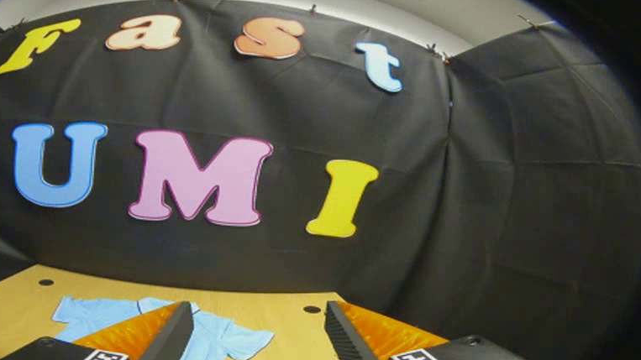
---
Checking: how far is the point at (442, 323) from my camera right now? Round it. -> 0.85 m
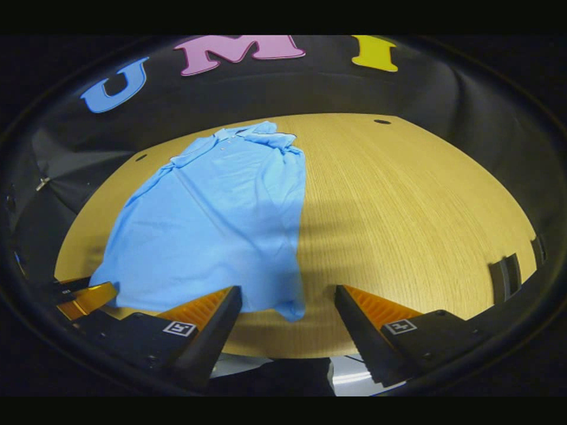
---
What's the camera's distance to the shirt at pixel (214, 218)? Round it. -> 0.23 m
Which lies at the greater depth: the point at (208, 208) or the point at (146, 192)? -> the point at (146, 192)
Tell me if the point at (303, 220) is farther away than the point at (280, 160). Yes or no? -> no
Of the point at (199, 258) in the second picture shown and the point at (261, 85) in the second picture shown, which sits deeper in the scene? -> the point at (261, 85) in the second picture shown
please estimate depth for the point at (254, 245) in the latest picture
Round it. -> 0.19 m
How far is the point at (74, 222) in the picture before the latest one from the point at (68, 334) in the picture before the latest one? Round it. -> 0.40 m
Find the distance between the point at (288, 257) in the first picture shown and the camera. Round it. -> 0.82 m
